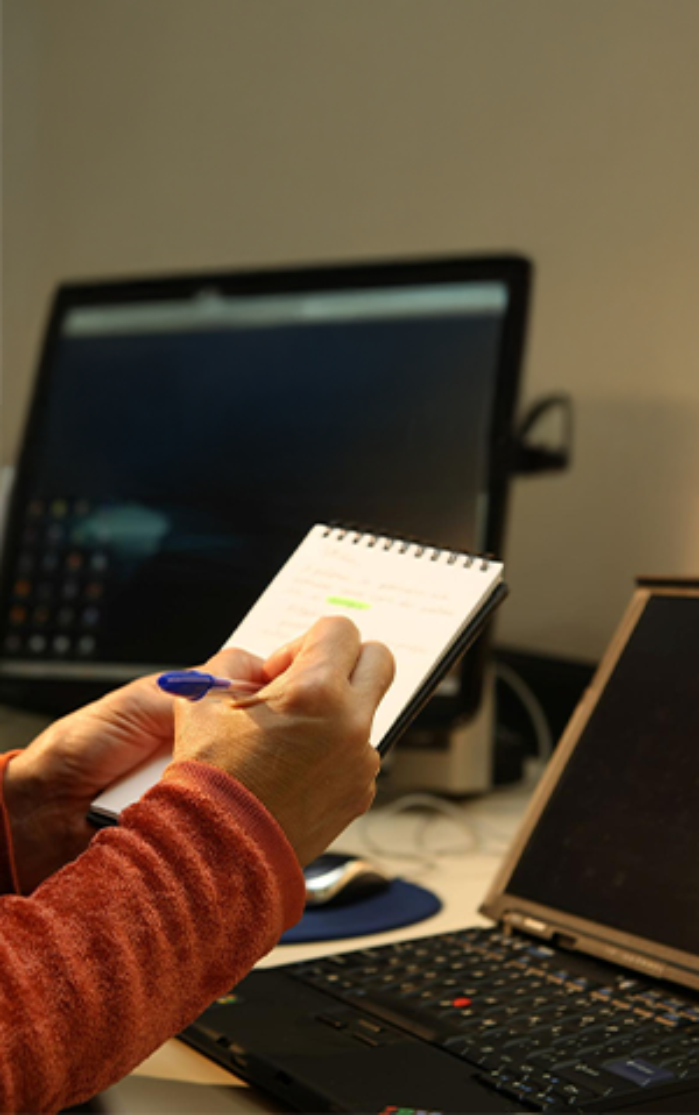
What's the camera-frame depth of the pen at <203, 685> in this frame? approx. 0.955 m
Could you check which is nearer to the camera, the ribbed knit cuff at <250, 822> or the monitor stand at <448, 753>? the ribbed knit cuff
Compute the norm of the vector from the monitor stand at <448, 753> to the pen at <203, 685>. approx. 0.695 m
